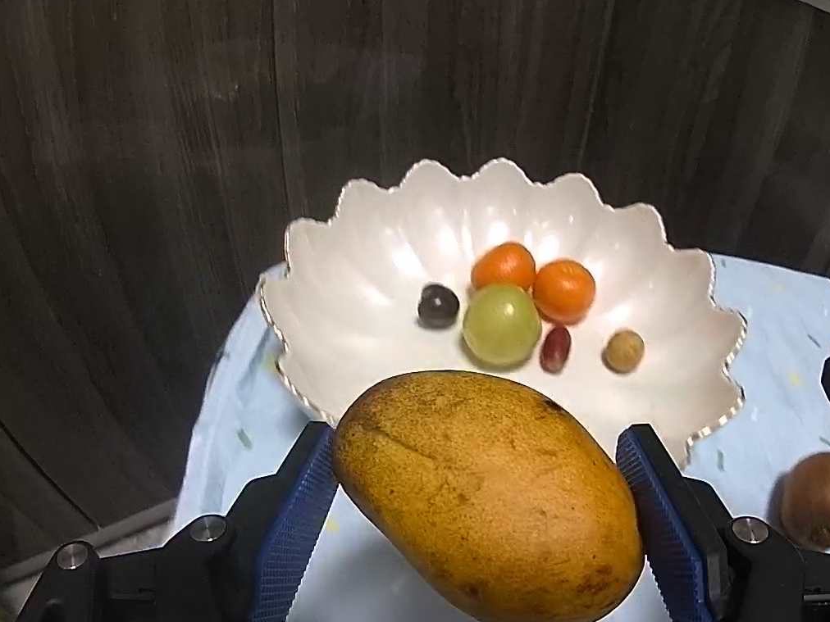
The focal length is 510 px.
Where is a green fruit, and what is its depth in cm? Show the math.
Location: (499, 329)
Edge pixels: (465, 314), (538, 338)
Apparent size = sqrt((538 - 465)^2 + (338 - 314)^2) = 77 px
Physical size: about 4.6 cm
Depth = focal length * physical size / apparent size = 510 * 4.6 / 77 = 30.5 cm
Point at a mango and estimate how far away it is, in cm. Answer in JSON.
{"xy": [490, 488], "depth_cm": 8.9}
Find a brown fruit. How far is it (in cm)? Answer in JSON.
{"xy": [823, 496], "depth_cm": 21.5}
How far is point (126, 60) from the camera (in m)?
0.284
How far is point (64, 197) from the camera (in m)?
0.306
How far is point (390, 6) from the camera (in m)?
0.403
